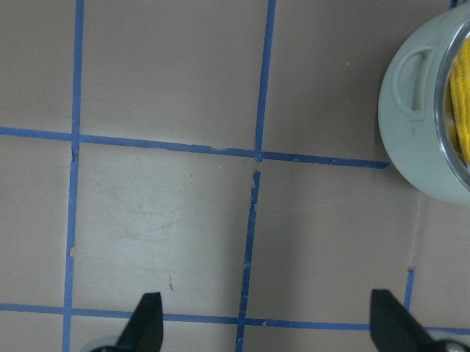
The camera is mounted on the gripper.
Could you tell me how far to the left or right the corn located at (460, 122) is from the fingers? Right: 24.7 cm.
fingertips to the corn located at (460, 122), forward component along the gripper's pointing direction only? 25.0 cm.
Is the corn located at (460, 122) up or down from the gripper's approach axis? Up.
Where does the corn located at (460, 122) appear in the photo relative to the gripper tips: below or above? Above.
